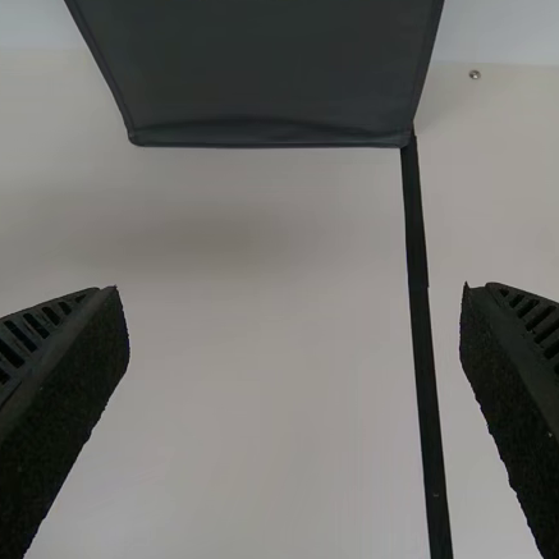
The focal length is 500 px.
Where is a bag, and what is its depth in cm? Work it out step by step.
Position in the image: (219, 53)
Endpoints: (92, 53), (430, 53)
Size in the image = 430 - 92 = 338 px
Real size ≈ 29.0 cm
Depth = focal length × real size / size in the image = 500 × 29.0 / 338 = 42.9 cm
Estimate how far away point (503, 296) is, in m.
0.108
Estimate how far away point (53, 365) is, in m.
0.084
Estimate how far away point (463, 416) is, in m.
0.425
